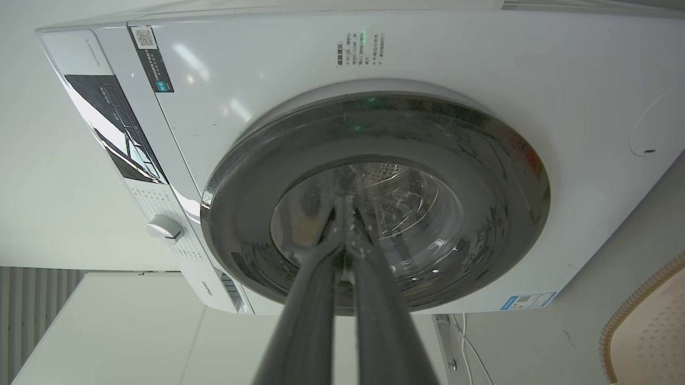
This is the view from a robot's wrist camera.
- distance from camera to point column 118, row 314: 128 centimetres.
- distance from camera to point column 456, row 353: 116 centimetres.
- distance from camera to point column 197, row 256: 49 centimetres.
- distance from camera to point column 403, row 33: 26 centimetres.
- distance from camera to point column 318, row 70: 28 centimetres.
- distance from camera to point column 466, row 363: 106 centimetres.
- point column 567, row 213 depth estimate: 42 centimetres.
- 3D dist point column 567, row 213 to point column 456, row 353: 103 centimetres.
